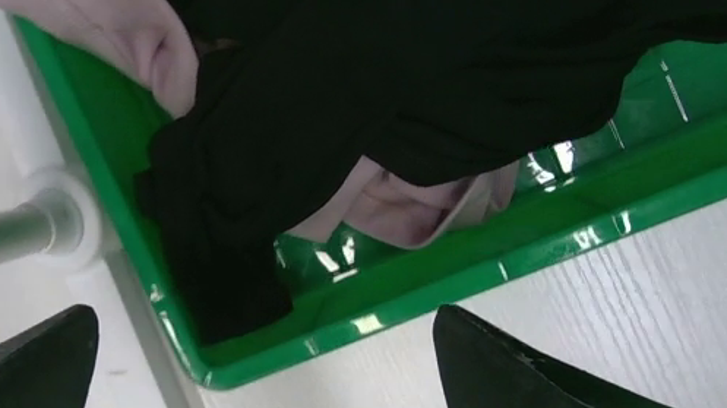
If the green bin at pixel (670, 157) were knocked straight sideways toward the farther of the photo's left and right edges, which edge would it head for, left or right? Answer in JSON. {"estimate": "left"}
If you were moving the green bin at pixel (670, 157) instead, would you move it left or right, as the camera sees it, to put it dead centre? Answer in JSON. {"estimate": "left"}
